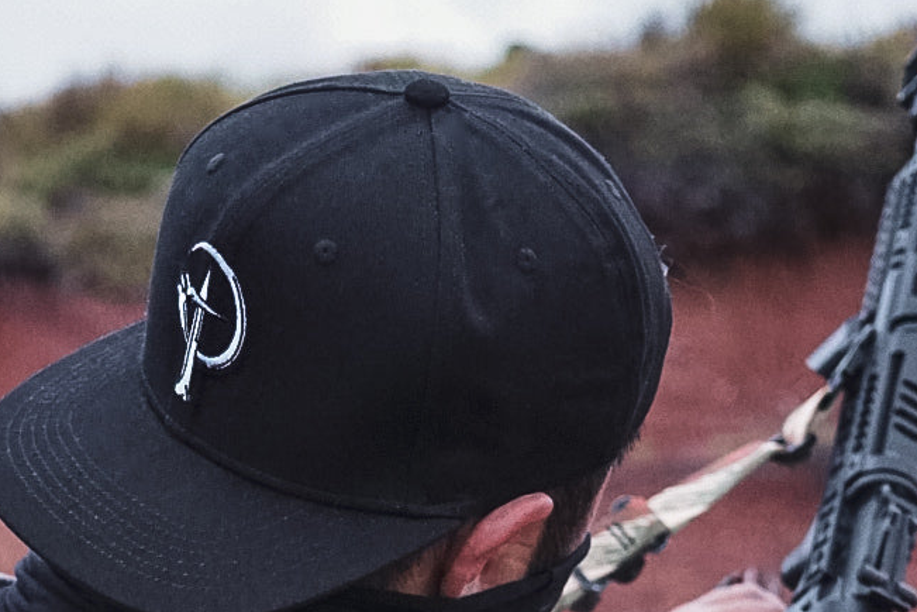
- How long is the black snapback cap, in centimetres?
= 24.7
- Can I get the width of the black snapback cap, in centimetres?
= 16.6
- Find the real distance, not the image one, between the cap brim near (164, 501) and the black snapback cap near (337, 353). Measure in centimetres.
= 8.9
